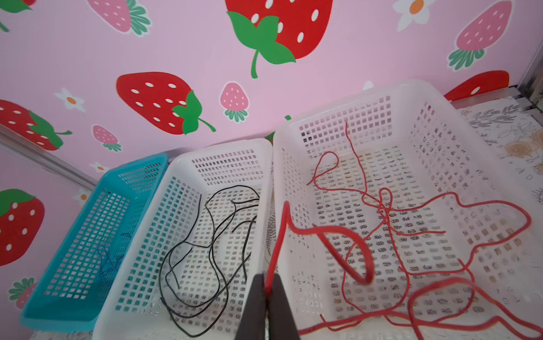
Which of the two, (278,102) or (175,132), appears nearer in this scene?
(278,102)

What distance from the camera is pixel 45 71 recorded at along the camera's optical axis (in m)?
0.428

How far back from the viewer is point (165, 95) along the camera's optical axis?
458mm

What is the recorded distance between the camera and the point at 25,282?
555 mm

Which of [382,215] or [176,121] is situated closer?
[382,215]

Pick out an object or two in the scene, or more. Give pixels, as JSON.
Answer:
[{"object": "red cables", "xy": [387, 213]}]

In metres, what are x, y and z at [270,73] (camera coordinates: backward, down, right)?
(-0.406, -0.178, -0.002)

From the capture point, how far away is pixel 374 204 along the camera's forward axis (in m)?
0.354

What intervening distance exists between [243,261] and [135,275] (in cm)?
19.5

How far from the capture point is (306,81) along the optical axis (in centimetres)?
41.2

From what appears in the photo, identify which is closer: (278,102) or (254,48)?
(254,48)

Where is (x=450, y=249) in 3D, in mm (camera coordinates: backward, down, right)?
(-285, 101, 245)

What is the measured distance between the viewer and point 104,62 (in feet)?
1.338

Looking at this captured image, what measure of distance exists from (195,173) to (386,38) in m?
0.460

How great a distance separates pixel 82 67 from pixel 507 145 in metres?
0.790

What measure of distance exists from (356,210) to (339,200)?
0.033 metres

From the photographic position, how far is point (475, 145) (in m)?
0.248

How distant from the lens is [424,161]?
0.341m
